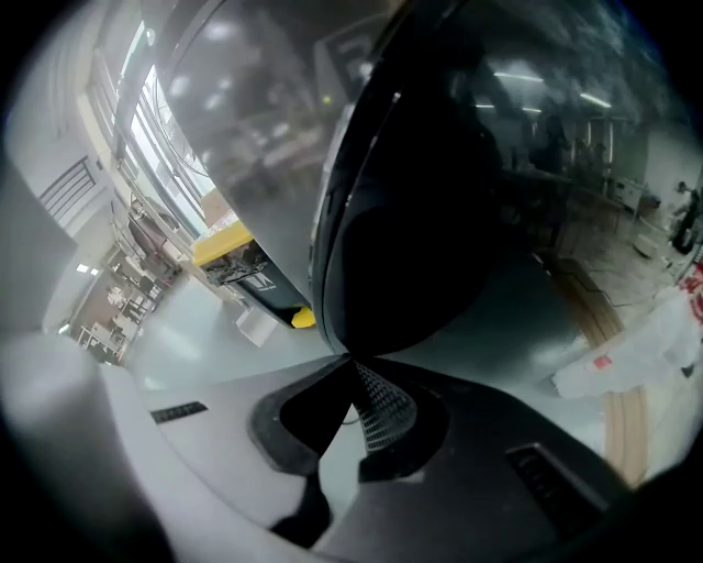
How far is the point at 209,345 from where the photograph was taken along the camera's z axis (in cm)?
90.6

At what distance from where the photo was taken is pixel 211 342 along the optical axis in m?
0.92

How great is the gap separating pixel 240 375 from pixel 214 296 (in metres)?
0.96

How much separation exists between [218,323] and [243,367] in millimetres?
534

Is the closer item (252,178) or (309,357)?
(252,178)

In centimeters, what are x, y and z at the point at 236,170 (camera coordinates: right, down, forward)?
(-7.4, -6.5, 8.1)

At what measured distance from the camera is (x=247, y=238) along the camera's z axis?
36.6 cm

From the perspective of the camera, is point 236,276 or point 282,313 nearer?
point 236,276

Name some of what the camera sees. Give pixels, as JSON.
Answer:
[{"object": "door", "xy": [406, 221]}]

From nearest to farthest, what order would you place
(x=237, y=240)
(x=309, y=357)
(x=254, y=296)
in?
(x=237, y=240), (x=254, y=296), (x=309, y=357)

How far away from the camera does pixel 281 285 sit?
0.56m

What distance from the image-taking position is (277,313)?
2.312ft

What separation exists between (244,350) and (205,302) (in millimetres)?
940

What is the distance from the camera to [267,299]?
0.62 meters

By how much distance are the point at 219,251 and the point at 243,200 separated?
0.40m

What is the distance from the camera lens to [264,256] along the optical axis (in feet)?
1.36

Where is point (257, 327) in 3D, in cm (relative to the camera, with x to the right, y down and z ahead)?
(-55.1, 29.1, 83.7)

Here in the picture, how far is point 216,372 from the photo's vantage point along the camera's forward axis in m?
0.75
